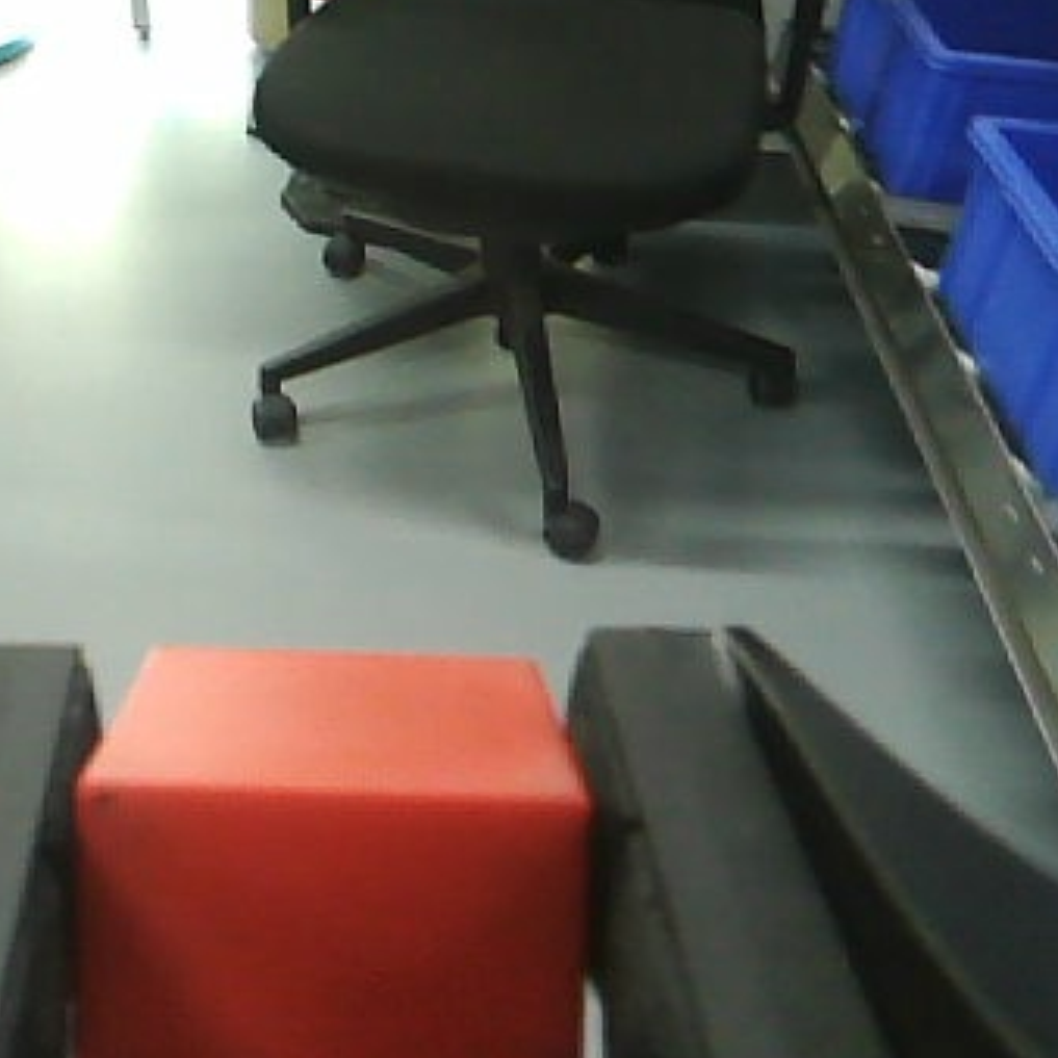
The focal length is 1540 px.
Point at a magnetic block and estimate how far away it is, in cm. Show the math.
Pixel: (335, 887)
Endpoints: (79, 881), (588, 881)
Span in the image = 588 - 79 = 509 px
Actual span ≈ 3.1 cm
Distance from the camera = focal length · actual span / span in the image = 1540 · 3.1 / 509 = 9.4 cm
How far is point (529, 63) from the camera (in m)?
1.578
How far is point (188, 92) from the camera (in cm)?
262.1
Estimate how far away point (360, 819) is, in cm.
9.2
